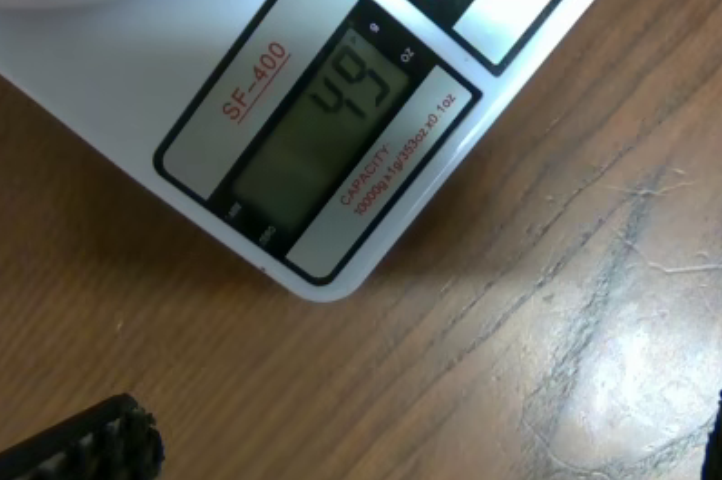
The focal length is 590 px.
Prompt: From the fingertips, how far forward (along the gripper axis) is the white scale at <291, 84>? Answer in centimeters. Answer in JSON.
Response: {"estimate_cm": 7.9}

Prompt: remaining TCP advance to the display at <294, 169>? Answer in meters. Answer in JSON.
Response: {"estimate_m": 0.074}

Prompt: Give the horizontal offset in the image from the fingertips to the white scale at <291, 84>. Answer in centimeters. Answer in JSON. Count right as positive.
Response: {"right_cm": -3.6}

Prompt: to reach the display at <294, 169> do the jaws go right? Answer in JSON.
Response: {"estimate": false}

